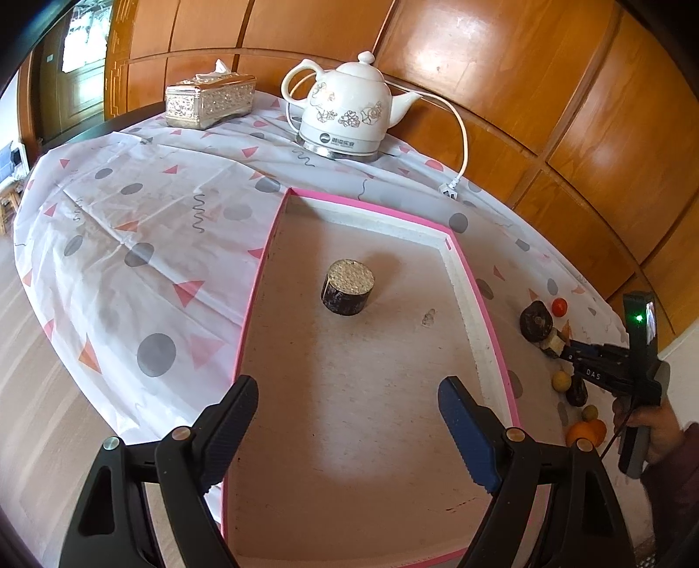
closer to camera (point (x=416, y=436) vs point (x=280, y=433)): point (x=280, y=433)
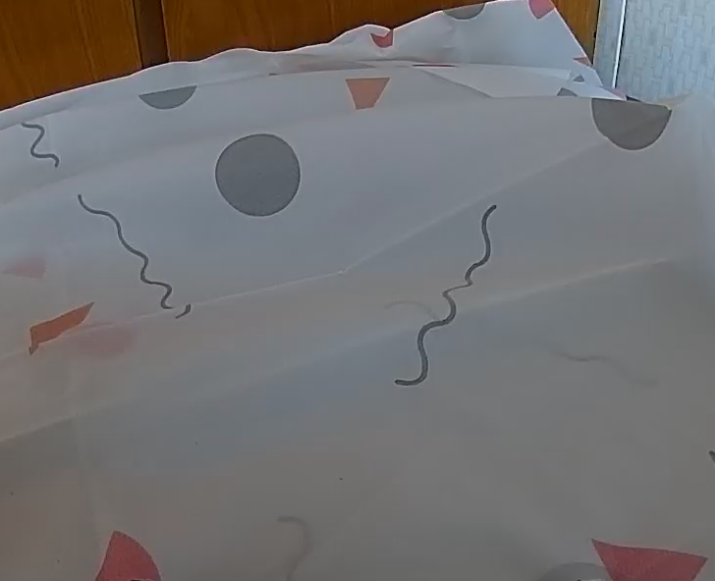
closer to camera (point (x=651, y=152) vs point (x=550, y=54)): point (x=651, y=152)
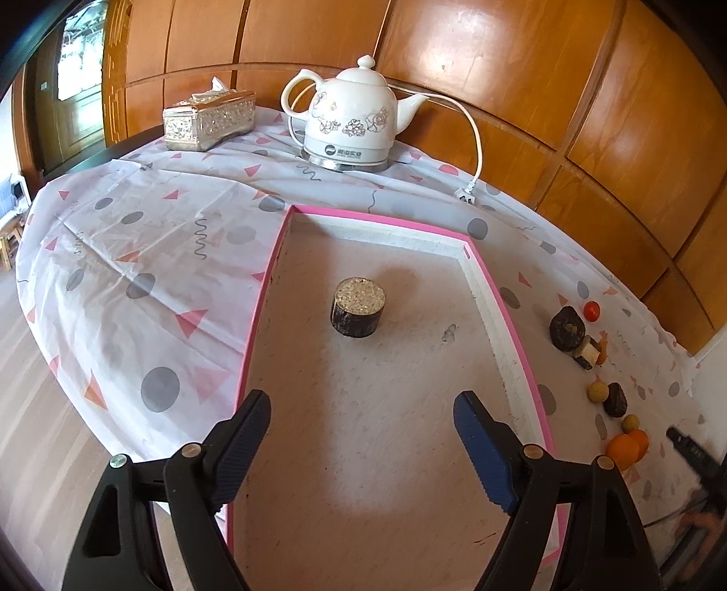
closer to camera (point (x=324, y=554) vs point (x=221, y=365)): point (x=324, y=554)
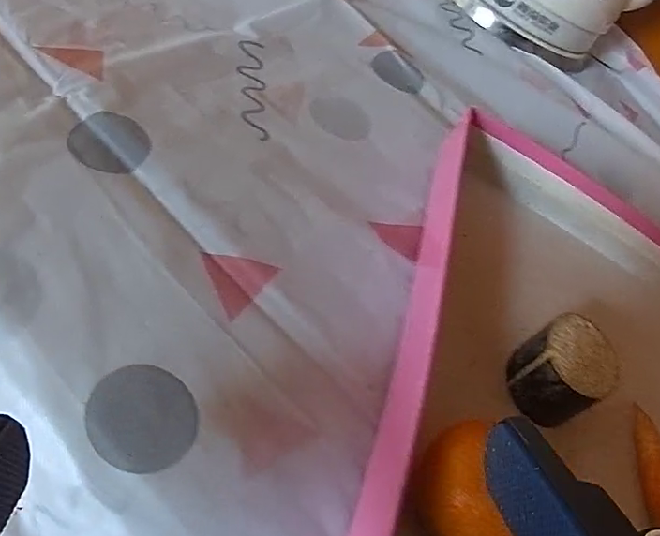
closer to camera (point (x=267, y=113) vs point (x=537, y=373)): point (x=537, y=373)
